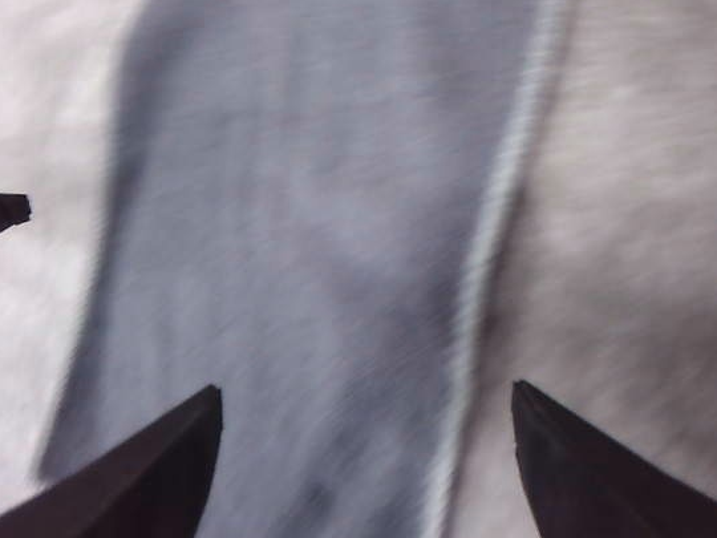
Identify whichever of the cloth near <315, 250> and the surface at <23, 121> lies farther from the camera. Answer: surface at <23, 121>
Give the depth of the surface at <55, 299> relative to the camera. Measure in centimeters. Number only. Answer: 36.4
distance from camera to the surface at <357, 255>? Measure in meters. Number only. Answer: 0.194
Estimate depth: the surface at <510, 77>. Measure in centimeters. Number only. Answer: 16.3
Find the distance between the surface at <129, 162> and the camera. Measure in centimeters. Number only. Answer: 32.0
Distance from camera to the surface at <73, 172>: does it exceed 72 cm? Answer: no
